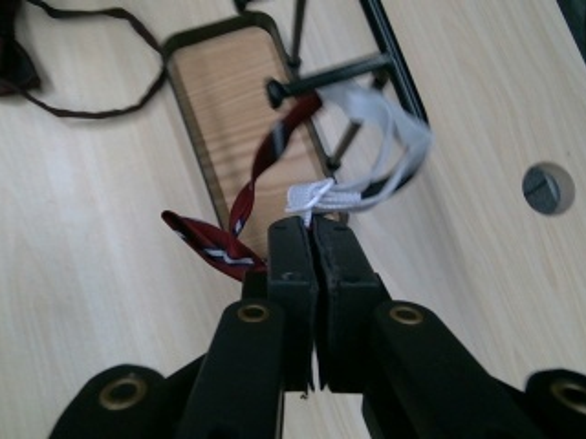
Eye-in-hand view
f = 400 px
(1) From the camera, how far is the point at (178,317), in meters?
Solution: 0.318
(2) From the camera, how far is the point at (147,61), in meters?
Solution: 0.342
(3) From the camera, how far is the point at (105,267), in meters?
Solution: 0.316
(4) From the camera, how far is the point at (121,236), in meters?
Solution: 0.320
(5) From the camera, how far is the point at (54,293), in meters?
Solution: 0.309
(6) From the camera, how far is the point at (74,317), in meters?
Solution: 0.309
